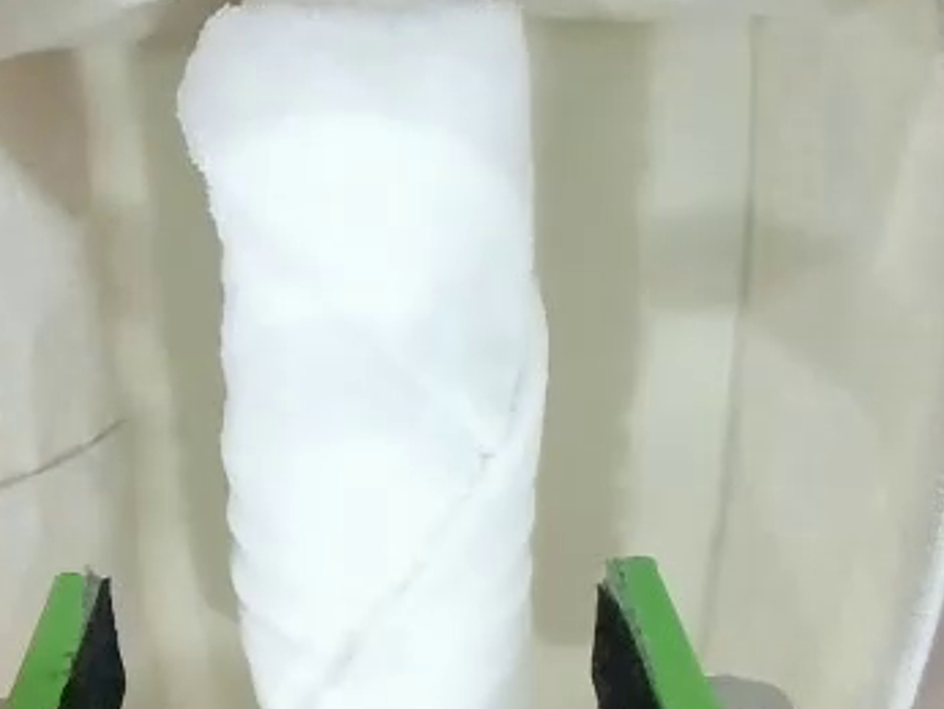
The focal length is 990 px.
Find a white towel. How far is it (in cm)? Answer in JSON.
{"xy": [372, 366], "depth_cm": 22.0}
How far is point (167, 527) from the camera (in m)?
0.325
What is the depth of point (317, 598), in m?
0.243
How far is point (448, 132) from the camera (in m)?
0.206
